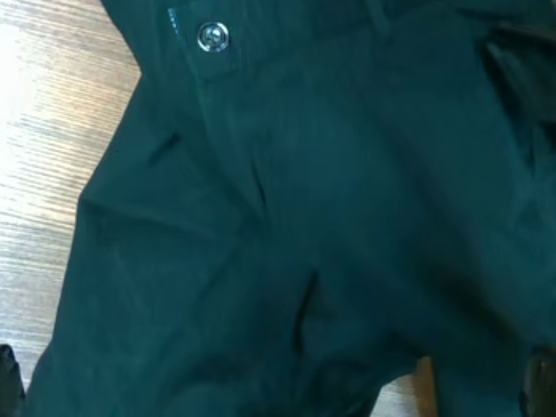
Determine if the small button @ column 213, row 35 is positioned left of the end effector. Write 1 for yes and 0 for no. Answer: 1
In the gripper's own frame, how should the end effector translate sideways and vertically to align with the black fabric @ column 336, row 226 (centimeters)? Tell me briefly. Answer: You'd move 3.7 centimeters right and 9.1 centimeters down.
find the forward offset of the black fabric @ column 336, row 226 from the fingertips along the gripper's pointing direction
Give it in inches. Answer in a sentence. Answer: The remaining forward travel before the fingers are even with the black fabric @ column 336, row 226 is 8.2 inches.
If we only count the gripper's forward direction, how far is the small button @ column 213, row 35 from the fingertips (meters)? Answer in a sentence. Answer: The forward offset of the small button @ column 213, row 35 from the gripper's fingertips along the gripper's pointing direction is 0.232 meters.
